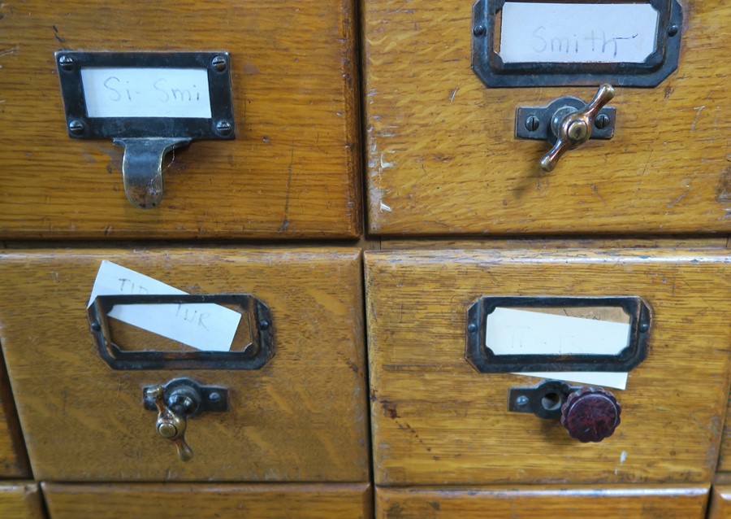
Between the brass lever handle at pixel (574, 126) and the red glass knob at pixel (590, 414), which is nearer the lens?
It looks like the brass lever handle is nearer.
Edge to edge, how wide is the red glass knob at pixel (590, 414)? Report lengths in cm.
Somewhere near 2.5 cm.
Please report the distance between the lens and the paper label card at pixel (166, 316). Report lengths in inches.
About 10.5 in.
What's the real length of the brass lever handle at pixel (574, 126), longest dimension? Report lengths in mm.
Around 41 mm long.
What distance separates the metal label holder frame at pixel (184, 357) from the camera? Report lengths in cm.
The metal label holder frame at pixel (184, 357) sits about 27.1 cm away.
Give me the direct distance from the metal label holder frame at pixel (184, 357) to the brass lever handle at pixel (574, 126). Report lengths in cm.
About 19.7 cm, straight-line.
